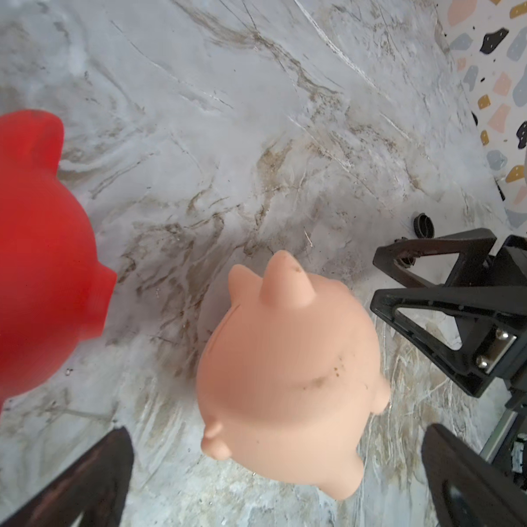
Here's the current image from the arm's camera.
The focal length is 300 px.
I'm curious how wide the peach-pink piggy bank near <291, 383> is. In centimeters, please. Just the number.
10.1
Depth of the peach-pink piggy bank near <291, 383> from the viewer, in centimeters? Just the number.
13.0
